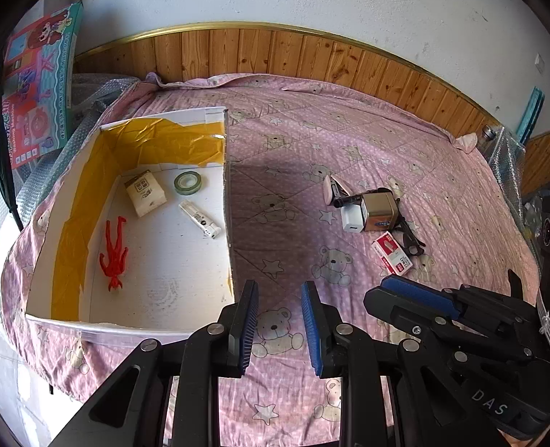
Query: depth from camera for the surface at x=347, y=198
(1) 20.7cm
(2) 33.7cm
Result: 2
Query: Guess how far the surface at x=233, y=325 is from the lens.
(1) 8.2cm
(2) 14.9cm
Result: 1
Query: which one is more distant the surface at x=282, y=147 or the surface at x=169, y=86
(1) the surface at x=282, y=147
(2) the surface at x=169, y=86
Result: 2
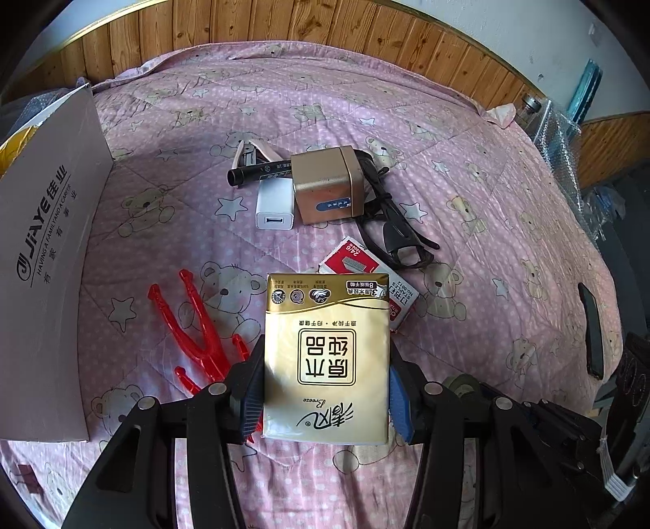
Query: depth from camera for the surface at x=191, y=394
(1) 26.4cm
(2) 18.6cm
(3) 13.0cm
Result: 3
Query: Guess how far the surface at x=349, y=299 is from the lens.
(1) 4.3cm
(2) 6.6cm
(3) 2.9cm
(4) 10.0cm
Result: 4
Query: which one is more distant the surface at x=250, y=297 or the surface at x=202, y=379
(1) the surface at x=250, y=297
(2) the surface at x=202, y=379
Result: 1
